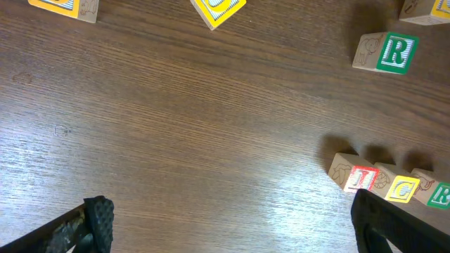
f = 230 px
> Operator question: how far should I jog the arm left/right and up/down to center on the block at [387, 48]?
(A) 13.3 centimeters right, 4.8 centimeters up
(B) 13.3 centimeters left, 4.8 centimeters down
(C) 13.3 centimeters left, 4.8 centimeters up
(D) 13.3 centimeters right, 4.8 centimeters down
A
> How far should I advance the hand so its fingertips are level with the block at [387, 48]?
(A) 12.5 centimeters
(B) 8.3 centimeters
A
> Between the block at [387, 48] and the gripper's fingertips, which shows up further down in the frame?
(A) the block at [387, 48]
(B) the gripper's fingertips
B
